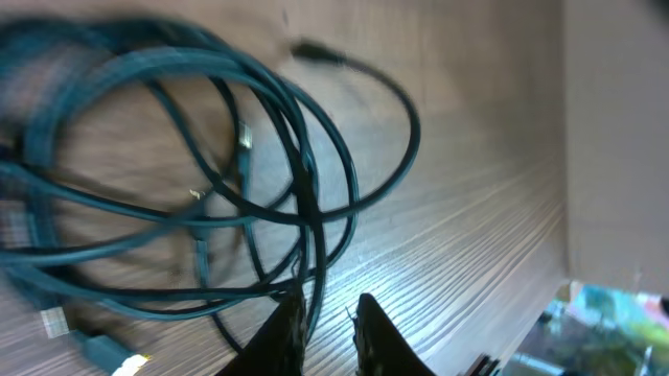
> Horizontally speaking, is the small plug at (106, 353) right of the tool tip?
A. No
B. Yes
A. No
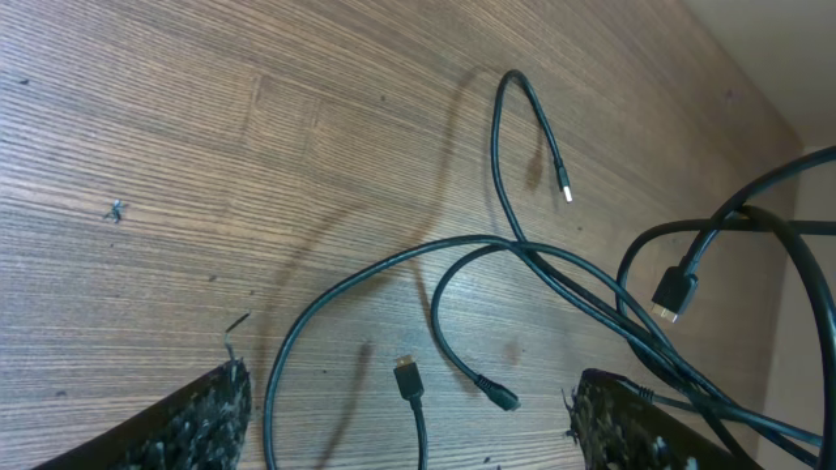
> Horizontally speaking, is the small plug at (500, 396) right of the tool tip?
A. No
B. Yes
B. Yes
